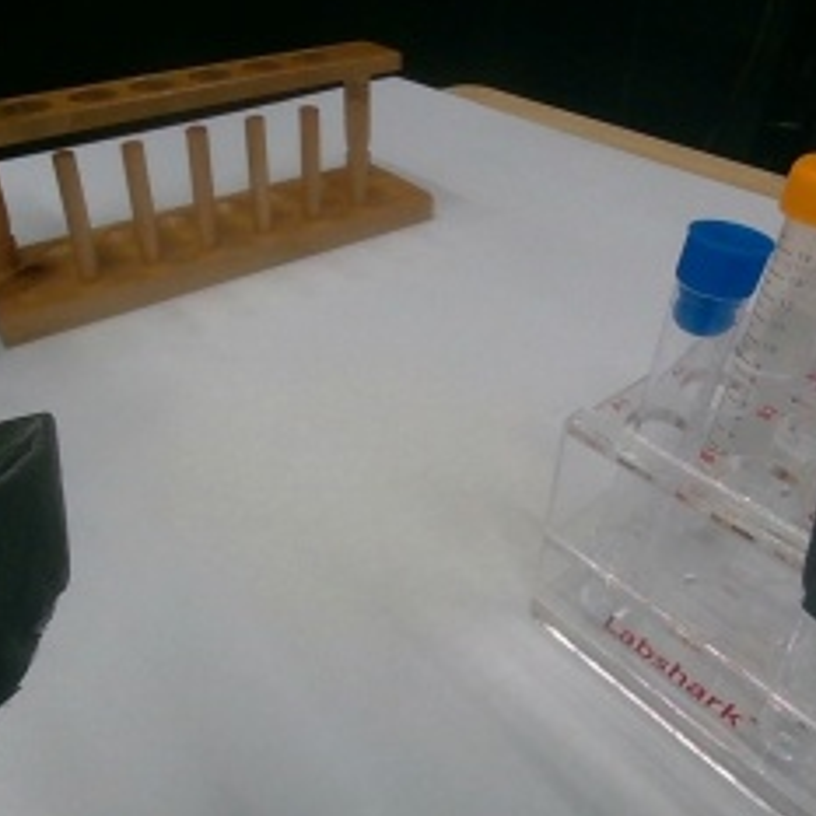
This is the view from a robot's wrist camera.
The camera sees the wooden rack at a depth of 34.9 cm.
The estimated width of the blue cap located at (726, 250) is 1.5 cm.
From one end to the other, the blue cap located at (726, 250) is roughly 2.2 cm.
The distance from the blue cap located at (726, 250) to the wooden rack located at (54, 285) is 29.4 cm.
